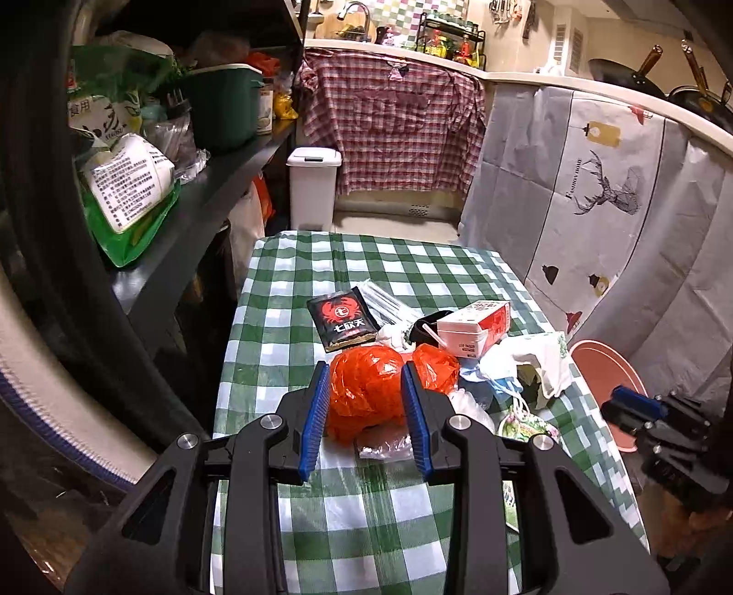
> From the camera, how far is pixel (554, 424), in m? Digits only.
0.256
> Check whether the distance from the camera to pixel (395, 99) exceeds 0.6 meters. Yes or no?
yes
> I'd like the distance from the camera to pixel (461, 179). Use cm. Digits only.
118.2
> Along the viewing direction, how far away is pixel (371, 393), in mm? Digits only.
186
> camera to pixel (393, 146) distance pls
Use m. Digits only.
1.084
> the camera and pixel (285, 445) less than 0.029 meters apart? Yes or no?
no
